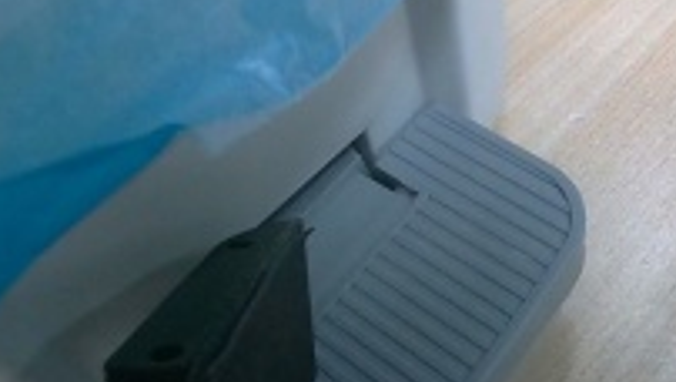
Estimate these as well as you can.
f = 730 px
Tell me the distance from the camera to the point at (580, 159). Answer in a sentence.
The point at (580, 159) sits 15.1 centimetres from the camera.
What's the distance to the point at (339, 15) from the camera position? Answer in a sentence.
The depth of the point at (339, 15) is 7.4 centimetres.
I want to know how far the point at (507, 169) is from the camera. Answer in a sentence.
Relative to the camera, the point at (507, 169) sits at a depth of 11.2 centimetres.
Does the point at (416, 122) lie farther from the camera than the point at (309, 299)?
yes
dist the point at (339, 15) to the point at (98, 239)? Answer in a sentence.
The segment joining the point at (339, 15) and the point at (98, 239) has a length of 4.4 centimetres.
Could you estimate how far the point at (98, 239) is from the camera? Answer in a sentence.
In this image, the depth of the point at (98, 239) is roughly 9.7 centimetres.
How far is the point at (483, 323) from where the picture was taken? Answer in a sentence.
The point at (483, 323) is at a depth of 9.7 centimetres.
